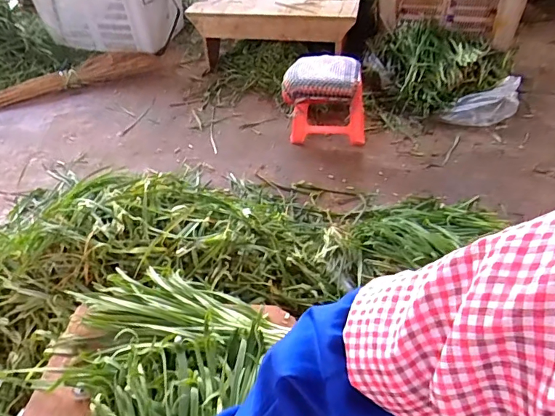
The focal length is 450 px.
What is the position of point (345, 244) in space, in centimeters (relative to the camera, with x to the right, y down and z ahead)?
(16.4, 8.8, 108.1)

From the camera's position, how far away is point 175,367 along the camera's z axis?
60.5 cm

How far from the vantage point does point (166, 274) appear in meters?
0.810

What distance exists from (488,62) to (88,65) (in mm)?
1646

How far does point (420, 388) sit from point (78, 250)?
2.633ft

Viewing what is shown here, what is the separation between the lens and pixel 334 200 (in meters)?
1.331

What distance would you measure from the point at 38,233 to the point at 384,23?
1533mm

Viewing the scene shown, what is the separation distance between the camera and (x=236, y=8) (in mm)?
1899

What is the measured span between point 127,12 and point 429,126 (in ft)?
4.629

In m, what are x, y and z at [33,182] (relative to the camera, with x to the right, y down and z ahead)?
(-0.816, -0.084, 1.509)

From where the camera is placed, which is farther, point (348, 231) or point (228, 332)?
point (348, 231)

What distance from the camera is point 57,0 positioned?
2064mm

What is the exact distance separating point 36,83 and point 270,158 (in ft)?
3.825

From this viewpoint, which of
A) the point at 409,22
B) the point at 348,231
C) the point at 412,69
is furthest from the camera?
the point at 409,22

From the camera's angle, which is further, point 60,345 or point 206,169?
point 206,169

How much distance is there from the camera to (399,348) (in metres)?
0.284

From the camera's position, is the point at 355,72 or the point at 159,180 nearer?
the point at 159,180

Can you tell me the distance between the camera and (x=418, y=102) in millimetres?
1622

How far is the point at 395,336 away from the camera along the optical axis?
291 millimetres

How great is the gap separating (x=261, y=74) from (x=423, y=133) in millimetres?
721

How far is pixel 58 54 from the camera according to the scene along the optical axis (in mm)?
2046

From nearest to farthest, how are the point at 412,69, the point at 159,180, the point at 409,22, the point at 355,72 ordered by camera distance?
the point at 159,180 < the point at 355,72 < the point at 412,69 < the point at 409,22

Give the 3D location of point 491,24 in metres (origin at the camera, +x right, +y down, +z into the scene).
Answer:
(0.842, -0.723, 1.775)
